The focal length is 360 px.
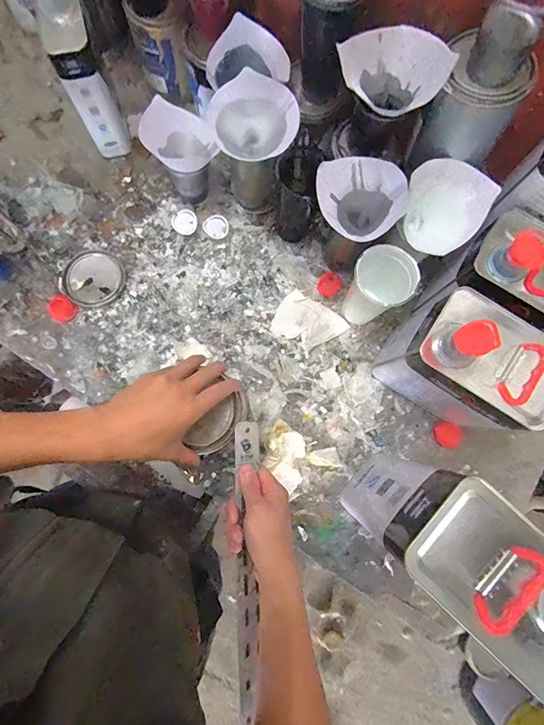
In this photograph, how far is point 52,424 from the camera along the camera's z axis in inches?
12.66

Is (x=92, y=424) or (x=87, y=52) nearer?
(x=92, y=424)

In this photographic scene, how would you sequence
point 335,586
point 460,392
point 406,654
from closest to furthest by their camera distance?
point 460,392, point 335,586, point 406,654

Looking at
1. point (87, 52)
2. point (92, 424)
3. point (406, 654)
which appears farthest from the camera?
point (406, 654)

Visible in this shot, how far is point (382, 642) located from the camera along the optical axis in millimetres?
1297

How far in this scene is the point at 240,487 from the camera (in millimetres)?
413

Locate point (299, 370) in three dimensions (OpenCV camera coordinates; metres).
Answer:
(0.045, 0.013, 0.587)

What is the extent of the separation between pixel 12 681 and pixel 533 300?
57.2cm

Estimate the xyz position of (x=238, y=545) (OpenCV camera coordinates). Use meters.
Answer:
(-0.038, 0.207, 0.405)

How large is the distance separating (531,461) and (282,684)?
487 millimetres

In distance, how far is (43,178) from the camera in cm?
65.7

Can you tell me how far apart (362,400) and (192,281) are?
13.53 inches

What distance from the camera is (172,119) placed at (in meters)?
0.550

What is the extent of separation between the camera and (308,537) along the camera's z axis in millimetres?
549

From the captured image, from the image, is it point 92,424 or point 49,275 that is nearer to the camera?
point 92,424

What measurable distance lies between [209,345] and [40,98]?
0.584 metres

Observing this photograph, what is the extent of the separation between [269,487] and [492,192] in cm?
46.9

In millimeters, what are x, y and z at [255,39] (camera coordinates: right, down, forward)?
(-23, -458, 509)

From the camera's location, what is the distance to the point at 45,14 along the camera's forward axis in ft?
1.634

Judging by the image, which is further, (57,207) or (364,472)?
(57,207)

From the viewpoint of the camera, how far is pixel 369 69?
450mm

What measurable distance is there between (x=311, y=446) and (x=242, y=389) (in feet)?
0.464

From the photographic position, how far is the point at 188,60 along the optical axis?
0.582m
